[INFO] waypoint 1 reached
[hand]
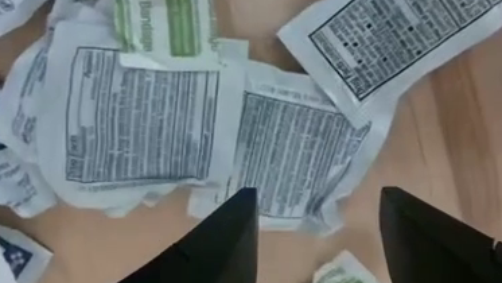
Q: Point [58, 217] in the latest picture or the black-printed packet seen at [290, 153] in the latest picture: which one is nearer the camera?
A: From the camera's viewpoint, the closer of point [58, 217] in the latest picture and the black-printed packet seen at [290, 153] in the latest picture is the black-printed packet seen at [290, 153] in the latest picture.
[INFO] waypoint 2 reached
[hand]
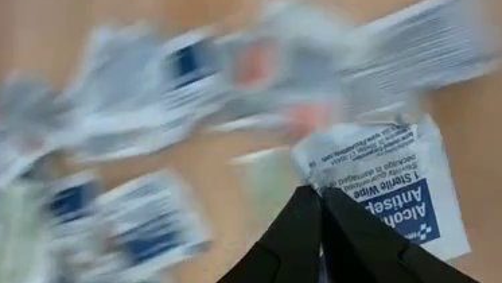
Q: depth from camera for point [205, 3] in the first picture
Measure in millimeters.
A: The picture puts point [205, 3] in the first picture at a depth of 105 mm.
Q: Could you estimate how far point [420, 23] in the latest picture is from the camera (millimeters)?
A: The distance between the lens and point [420, 23] in the latest picture is 198 mm.
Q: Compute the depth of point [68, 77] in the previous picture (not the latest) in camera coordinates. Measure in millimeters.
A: Point [68, 77] in the previous picture (not the latest) lies at roughly 115 mm from the camera.
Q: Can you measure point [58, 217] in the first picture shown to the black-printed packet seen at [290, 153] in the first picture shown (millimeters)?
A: distance from point [58, 217] in the first picture shown to the black-printed packet seen at [290, 153] in the first picture shown is roughly 84 mm
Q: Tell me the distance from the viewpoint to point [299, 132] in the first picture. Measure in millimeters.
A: The z-distance from the camera to point [299, 132] in the first picture is 119 mm.
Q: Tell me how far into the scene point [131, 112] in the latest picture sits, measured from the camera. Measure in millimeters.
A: The depth of point [131, 112] in the latest picture is 224 mm.
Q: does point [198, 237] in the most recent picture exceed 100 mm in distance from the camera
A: yes
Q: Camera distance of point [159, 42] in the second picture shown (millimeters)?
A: Relative to the camera, point [159, 42] in the second picture shown sits at a depth of 228 mm.
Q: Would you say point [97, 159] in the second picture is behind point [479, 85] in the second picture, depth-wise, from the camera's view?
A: yes
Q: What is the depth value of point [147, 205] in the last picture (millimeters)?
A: Relative to the camera, point [147, 205] in the last picture sits at a depth of 234 mm.
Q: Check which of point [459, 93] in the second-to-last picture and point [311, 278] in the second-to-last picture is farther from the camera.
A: Comparing point [459, 93] in the second-to-last picture with point [311, 278] in the second-to-last picture, the object at greater depth is point [311, 278] in the second-to-last picture.
